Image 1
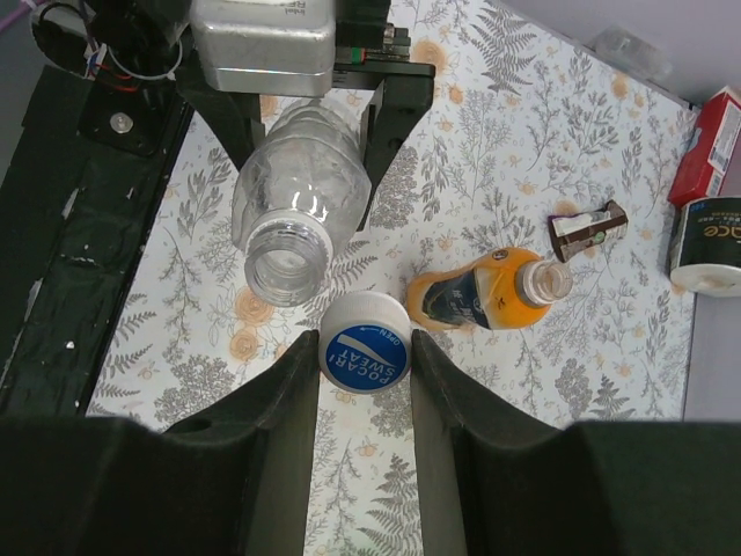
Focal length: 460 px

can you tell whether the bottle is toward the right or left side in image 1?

right

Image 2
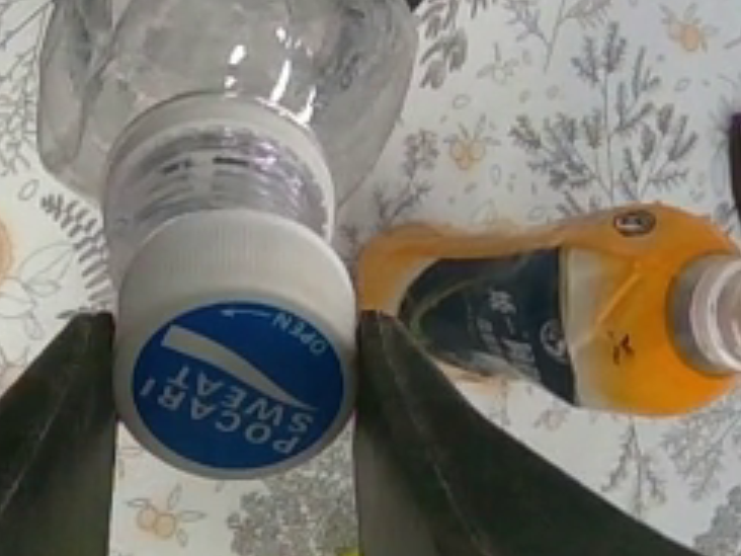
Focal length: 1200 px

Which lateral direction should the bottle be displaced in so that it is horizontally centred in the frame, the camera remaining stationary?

right

